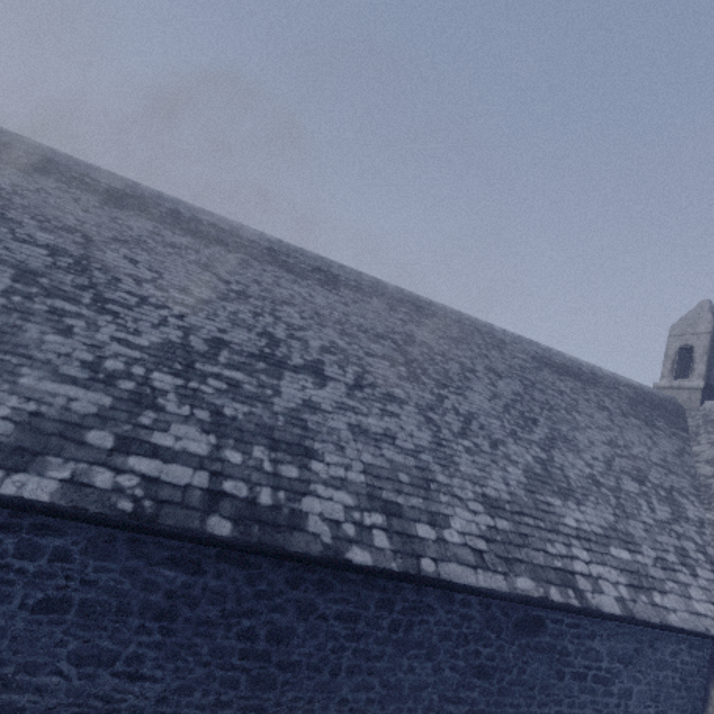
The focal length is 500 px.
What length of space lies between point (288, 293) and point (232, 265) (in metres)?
1.48

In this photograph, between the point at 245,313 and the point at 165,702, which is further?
the point at 245,313

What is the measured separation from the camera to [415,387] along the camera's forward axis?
36.7 feet

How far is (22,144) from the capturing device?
11.2 metres

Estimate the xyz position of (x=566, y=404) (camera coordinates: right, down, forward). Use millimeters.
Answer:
(5779, 1334, 14161)

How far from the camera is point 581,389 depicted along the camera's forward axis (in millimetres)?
15631

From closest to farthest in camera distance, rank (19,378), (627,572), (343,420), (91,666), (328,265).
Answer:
(91,666)
(19,378)
(343,420)
(627,572)
(328,265)

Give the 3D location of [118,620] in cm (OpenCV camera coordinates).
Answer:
(-290, 320, 593)

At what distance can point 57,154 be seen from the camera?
37.8ft

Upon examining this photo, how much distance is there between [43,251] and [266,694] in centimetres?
822

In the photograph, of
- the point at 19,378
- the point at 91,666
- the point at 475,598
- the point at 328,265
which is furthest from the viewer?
the point at 328,265

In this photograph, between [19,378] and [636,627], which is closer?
[19,378]

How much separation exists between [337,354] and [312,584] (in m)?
5.04

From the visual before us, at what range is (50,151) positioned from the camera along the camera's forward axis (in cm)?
1148

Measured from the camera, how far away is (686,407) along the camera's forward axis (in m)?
18.6

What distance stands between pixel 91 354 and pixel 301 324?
4587mm

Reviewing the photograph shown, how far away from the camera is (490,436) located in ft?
36.3

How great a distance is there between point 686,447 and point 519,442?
7.97m

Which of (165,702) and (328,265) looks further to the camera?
(328,265)

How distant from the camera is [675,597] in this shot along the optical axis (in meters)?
9.88

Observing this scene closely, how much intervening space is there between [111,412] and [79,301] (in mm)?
2624

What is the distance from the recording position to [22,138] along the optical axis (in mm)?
11282

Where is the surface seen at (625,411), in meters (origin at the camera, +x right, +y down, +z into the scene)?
(8.27, 1.68, 15.84)
